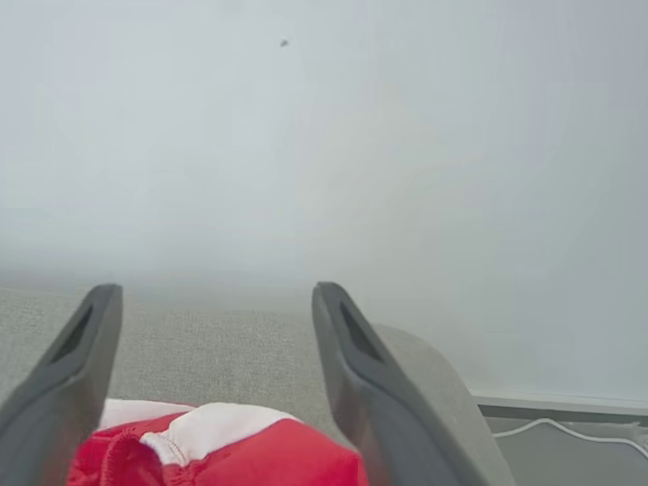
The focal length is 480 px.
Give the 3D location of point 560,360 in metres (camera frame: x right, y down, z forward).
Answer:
(0.325, 0.165, 0.738)

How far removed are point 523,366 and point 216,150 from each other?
54.2 centimetres

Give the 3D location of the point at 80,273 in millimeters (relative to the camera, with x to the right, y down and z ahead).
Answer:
(-282, 36, 519)

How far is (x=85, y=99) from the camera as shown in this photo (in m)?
0.404

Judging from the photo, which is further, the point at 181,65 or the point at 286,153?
the point at 286,153

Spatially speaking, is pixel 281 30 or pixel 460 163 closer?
pixel 281 30

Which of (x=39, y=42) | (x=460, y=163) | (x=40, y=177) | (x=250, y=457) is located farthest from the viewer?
(x=460, y=163)

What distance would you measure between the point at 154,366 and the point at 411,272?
0.338 metres

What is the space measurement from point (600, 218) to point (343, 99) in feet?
1.087

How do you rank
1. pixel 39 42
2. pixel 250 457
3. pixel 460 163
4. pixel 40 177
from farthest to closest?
pixel 460 163 > pixel 40 177 > pixel 39 42 > pixel 250 457

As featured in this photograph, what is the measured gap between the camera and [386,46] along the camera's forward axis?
0.429 meters

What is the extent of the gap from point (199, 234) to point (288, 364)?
0.190m

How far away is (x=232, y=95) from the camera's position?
0.428 m

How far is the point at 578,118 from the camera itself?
50.4 centimetres

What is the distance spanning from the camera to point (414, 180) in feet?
1.691

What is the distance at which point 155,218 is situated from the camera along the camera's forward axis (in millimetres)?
492

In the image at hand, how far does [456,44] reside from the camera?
43.9 centimetres

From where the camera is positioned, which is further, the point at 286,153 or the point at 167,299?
the point at 167,299

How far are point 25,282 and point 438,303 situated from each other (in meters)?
0.503

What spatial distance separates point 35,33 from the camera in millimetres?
364

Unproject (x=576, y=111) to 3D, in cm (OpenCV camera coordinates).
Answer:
(23.5, -12.5, 50.0)

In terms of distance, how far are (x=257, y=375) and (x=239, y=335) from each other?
0.151ft

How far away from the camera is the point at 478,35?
43.7 centimetres
